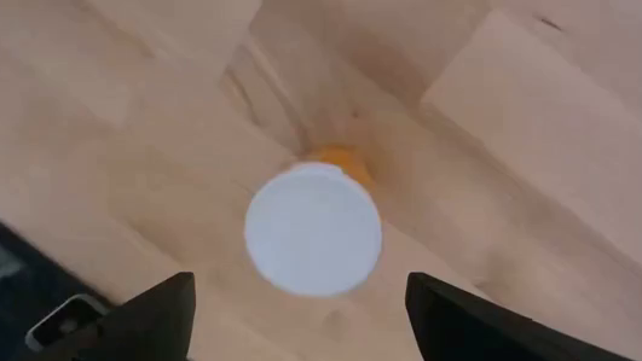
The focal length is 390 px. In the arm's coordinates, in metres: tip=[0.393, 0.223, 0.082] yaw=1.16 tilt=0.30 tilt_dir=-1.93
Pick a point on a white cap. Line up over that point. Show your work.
White cap: at (314, 230)
Going straight down, the gripper lands at: (319, 255)
Gap right in the image: about -0.001 m
Gap up in the image: about 0.008 m
Image right, in the arm's axes = (cos(yaw), sin(yaw)) = (cos(1.16), sin(1.16)) = (0.399, 0.917)
Image up, in the arm's axes = (-sin(yaw), cos(yaw)) = (-0.917, 0.399)
Move = gap right * image right + gap up * image up = -0.001 * (0.399, 0.917) + 0.008 * (-0.917, 0.399) = (-0.008, 0.002) m
New position = tip + move = (0.393, 0.223) + (-0.008, 0.002) = (0.385, 0.225) m
Length of the move = sqrt((-0.008)^2 + 0.002^2) = 0.008 m
Lined up already (within 0.02 m)? 0.008 < 0.02, so yes
